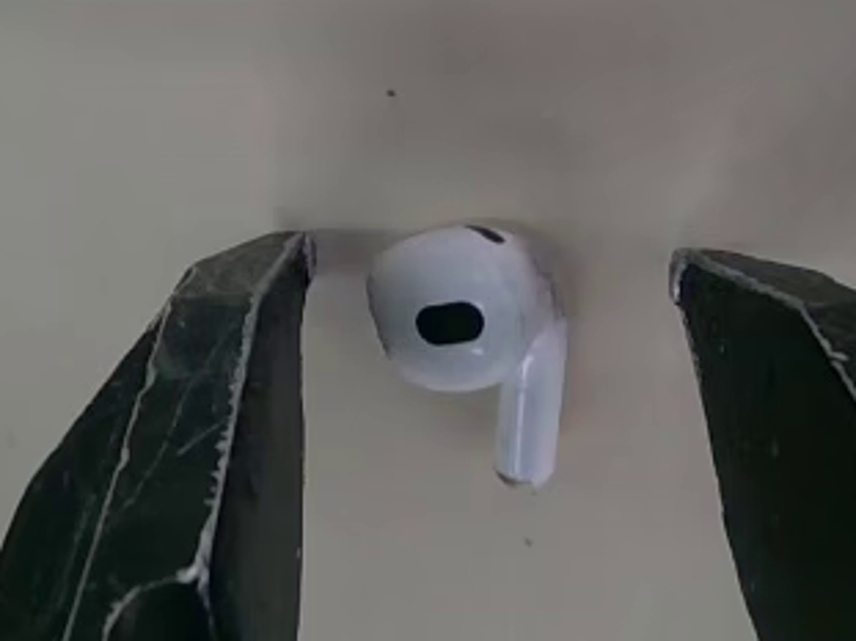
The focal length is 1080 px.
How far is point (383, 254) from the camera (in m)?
0.102
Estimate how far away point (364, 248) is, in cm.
11.0
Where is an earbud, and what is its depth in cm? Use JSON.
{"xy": [466, 312], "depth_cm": 9.9}
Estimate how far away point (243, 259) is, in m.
0.092
